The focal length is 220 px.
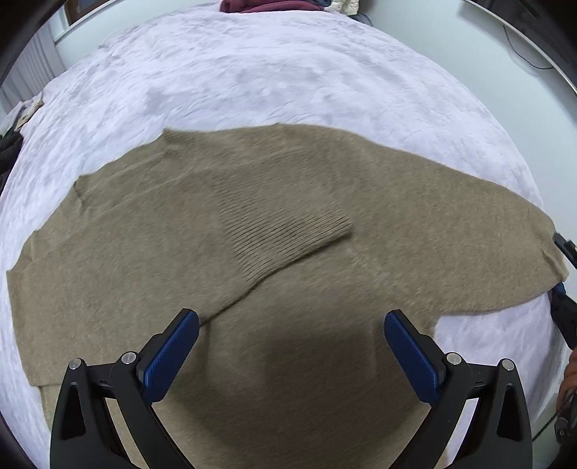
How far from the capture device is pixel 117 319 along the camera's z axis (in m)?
0.120

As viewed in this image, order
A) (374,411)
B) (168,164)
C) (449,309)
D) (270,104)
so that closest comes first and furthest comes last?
(374,411), (449,309), (168,164), (270,104)

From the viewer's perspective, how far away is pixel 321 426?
0.103 meters

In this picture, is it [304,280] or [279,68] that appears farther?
[279,68]

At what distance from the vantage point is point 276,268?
139mm

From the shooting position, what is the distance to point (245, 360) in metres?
0.117

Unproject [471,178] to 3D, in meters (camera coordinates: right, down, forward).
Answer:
(0.186, -0.069, 0.165)

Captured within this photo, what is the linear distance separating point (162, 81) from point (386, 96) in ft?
0.963

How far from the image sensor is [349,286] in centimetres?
13.5

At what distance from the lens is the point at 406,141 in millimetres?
181

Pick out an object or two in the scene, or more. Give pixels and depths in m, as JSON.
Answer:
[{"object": "pale lilac crinkly bed cover", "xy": [252, 79], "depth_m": 0.200}, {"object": "soft tan knit sweater", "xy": [273, 231], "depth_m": 0.148}]

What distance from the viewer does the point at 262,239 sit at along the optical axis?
146 mm

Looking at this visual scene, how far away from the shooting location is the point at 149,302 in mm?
127

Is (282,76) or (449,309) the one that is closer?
(449,309)

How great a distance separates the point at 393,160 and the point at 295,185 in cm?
9.4

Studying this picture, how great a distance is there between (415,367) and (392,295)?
0.215 ft

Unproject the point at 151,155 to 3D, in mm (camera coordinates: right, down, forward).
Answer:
(-129, -84, 165)

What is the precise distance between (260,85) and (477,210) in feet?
0.844
